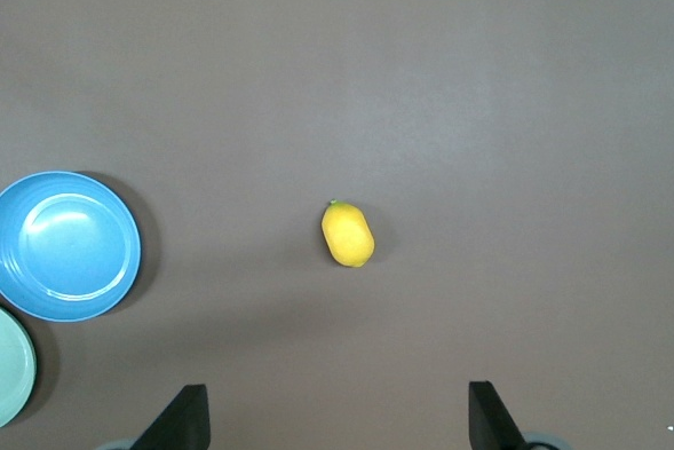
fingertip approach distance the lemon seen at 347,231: 393 mm
